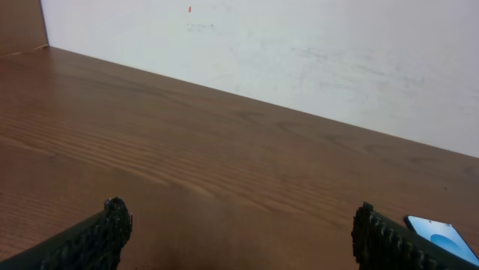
The left/right gap between the gripper fingers and the phone at x=438, y=232 measures 285 millimeters to the right.
In the wrist camera image, pointing straight at the phone at x=438, y=232 requires the gripper to move down.
In the pointing direction, the distance still to close between the jaws and the phone at x=438, y=232 is 181 millimeters.
